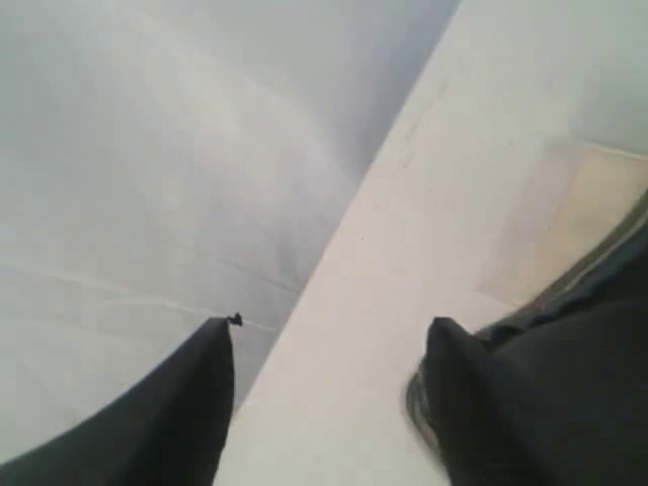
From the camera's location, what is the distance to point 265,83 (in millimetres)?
485

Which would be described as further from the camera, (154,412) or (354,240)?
(354,240)

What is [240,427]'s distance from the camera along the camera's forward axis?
0.469 meters

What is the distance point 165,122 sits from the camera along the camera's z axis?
44.9 cm

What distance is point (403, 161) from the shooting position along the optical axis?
0.452m

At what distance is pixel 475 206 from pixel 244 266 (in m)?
0.260

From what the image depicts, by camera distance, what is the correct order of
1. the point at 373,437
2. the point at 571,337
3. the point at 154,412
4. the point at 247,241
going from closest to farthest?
the point at 154,412, the point at 571,337, the point at 373,437, the point at 247,241

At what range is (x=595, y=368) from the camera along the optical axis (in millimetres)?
231

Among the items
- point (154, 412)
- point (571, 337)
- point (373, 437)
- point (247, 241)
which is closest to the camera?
point (154, 412)

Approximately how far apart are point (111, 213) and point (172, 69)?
13.8 cm

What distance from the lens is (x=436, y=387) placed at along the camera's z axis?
0.355 feet

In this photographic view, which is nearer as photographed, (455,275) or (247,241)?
(455,275)

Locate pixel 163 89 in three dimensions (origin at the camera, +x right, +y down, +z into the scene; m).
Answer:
(-0.140, -0.115, 0.441)

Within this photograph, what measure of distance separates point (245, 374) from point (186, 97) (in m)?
0.281

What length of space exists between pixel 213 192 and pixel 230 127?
0.066m

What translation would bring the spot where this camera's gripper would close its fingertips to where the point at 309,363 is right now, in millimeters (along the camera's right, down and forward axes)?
(-13, 95, 321)

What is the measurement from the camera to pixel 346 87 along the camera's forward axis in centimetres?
52.8

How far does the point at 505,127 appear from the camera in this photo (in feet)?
1.252

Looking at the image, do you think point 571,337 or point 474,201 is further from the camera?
point 474,201

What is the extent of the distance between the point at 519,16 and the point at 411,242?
212mm

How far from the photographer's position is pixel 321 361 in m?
0.431

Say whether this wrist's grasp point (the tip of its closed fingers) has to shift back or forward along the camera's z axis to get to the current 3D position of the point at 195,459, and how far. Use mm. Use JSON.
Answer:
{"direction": "back", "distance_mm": 30}

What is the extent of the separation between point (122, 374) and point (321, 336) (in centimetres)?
20.7

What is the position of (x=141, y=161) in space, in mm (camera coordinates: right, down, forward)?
(-162, -53, 448)

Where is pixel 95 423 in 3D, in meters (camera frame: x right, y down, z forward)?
(-0.034, 0.030, 0.075)

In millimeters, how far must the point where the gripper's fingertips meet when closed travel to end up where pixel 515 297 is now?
229

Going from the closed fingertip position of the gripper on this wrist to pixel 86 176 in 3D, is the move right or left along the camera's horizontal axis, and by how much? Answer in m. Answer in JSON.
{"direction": "left", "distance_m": 0.203}
